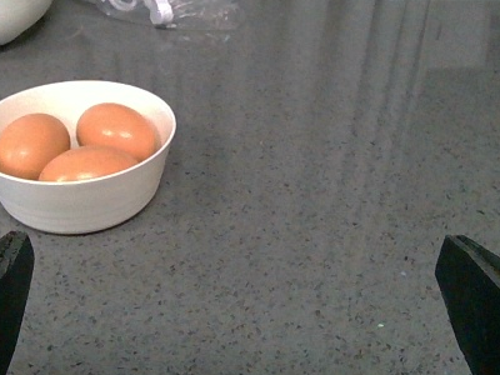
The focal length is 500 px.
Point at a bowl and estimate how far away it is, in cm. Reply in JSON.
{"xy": [86, 205], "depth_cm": 25.8}
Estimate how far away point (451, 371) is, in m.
0.211
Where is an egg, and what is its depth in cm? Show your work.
Location: (108, 124)
Edges: (79, 118), (157, 139)
Apparent span = √((157 - 79)² + (139 - 118)²) = 81 px
Actual span ≈ 5.3 cm
Depth = focal length · actual span / apparent span = 500 · 5.3 / 81 = 32.7 cm
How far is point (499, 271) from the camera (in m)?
0.085
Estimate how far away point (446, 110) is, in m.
0.420
